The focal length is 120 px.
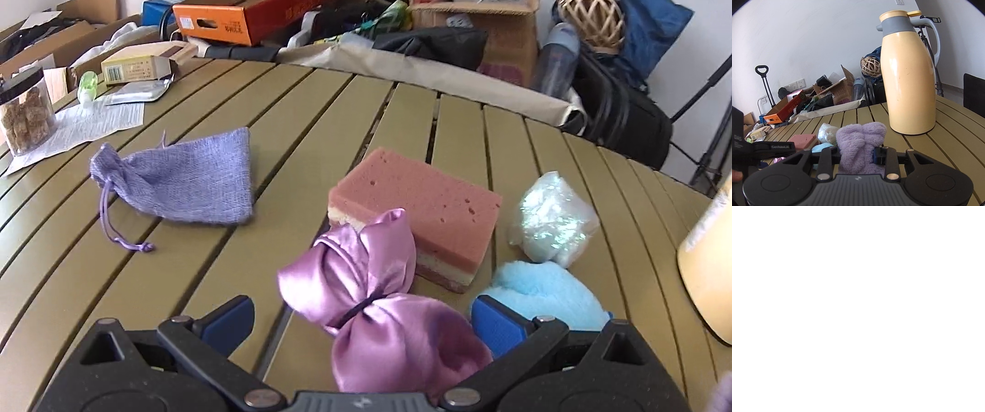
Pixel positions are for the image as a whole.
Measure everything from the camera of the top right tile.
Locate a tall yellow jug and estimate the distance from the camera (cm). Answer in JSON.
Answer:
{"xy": [909, 79], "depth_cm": 22.6}

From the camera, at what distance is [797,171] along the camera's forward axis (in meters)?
0.06

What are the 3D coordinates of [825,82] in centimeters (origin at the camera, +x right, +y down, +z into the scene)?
(-27.8, -26.4, 91.3)

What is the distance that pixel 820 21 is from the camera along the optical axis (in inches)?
33.64

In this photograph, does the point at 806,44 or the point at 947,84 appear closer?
the point at 806,44

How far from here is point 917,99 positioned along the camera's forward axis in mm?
237

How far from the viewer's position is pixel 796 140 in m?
0.32

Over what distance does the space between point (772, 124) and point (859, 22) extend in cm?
116.6

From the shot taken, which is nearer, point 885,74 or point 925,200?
point 925,200

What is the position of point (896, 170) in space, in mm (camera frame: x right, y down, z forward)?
(22, 34, 62)

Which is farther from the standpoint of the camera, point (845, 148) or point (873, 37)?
point (873, 37)

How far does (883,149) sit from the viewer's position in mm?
101

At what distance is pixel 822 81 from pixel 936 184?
0.97 meters

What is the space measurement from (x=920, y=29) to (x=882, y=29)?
2.485 feet

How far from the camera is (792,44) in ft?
3.00

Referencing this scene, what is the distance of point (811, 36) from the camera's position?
90.5 cm

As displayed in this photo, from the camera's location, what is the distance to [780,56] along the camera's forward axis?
3.084 feet

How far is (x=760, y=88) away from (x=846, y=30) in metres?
1.20

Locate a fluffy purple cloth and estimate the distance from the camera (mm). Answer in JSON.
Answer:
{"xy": [861, 139], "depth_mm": 106}
